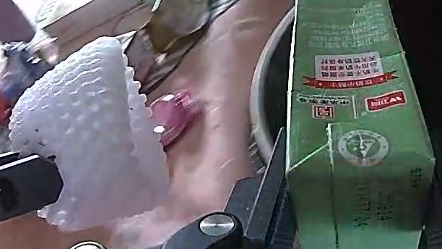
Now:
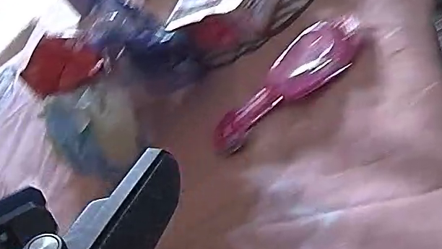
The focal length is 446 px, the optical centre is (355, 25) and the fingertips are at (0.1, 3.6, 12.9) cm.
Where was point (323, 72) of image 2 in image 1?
[161, 138]
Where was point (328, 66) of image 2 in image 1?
[165, 134]
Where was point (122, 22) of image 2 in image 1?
[24, 78]
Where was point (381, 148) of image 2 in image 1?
[191, 206]
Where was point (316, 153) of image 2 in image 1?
[153, 205]
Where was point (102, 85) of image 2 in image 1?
[7, 132]
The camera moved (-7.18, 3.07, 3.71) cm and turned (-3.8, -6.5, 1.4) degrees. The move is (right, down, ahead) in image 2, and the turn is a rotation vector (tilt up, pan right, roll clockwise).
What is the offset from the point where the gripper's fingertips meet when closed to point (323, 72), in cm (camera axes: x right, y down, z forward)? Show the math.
Match in image 1: (161, 138)
Lens distortion: too large to triangulate
Depth by eye ≈ 23.1 cm
Right of the camera = (x − centre x) × depth / focal length = (323 − 355) × 23.1 / 446 = -1.7 cm
Down from the camera = (y − centre y) × depth / focal length = (72 − 25) × 23.1 / 446 = 2.4 cm
Offset = (right, down, depth) − fingertips = (-1.7, 2.4, 23.1) − (0.1, 3.6, 12.9) = (-1.8, -1.2, 10.2) cm
Is that point where the fingertips would close? no
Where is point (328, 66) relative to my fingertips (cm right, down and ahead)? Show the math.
Match in image 1: (165, 134)
Lens distortion: too large to triangulate
Depth by eye ≈ 23.2 cm
Right of the camera = (x − centre x) × depth / focal length = (328 − 355) × 23.2 / 446 = -1.4 cm
Down from the camera = (y − centre y) × depth / focal length = (66 − 25) × 23.2 / 446 = 2.1 cm
Offset = (right, down, depth) − fingertips = (-1.4, 2.1, 23.2) − (0.1, 3.6, 12.9) = (-1.5, -1.5, 10.3) cm
Is that point where the fingertips would close? no
